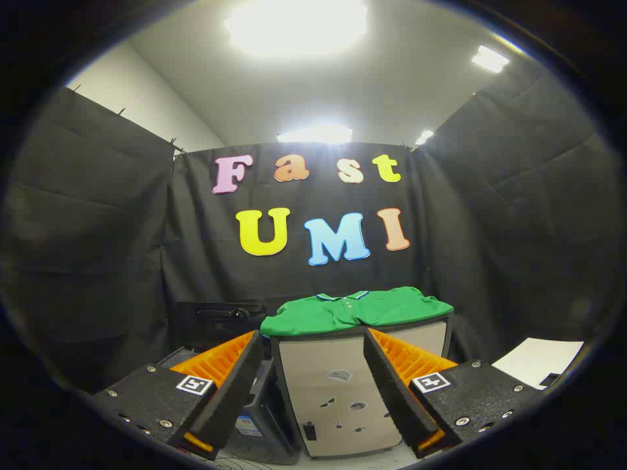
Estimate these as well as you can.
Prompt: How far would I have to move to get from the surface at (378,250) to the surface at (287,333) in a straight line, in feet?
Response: 3.1

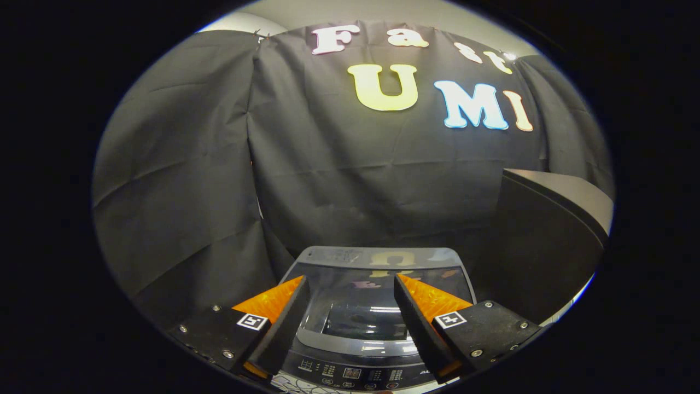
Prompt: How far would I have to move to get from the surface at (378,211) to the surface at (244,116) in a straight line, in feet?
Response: 2.5

